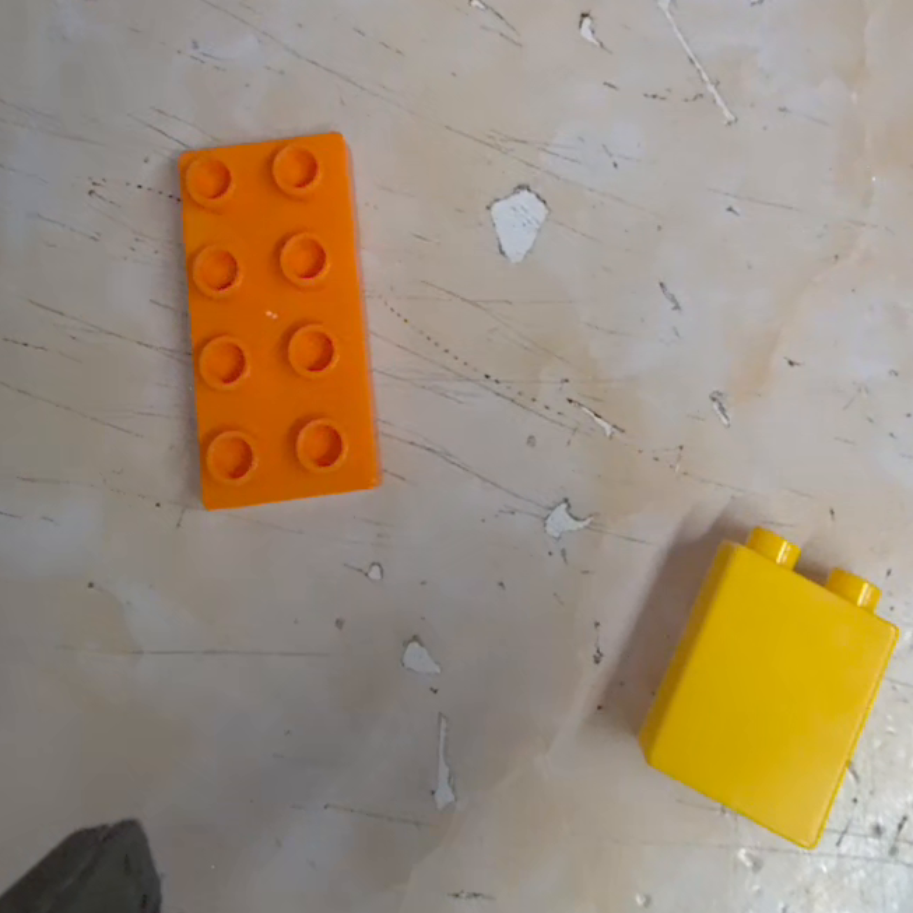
After swapping the positions of the orange brick located at (281,318) and the yellow brick located at (769,696) in an editor, which side of the orange brick located at (281,318) is the yellow brick located at (769,696) on, left or right?
=> Left
If the image were flipped horizontally, which would be further left, the yellow brick located at (769,696) or the orange brick located at (281,318)?
=> The yellow brick
